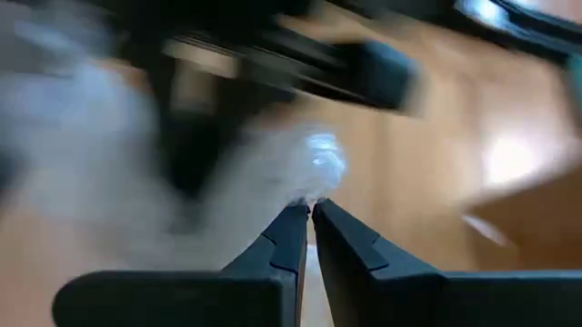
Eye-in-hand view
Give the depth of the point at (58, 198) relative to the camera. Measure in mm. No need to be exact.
Approx. 174 millimeters
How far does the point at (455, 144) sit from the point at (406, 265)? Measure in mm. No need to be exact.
Approx. 231 millimeters
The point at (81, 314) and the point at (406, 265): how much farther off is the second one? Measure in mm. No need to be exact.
Approx. 24 millimeters
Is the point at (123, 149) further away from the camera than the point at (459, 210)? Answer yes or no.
No
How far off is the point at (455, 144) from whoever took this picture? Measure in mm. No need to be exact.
Approx. 254 millimeters
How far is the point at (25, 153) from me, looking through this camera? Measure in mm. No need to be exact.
Approx. 173 millimeters
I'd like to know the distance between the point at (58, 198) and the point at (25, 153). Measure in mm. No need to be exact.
Approx. 33 millimeters
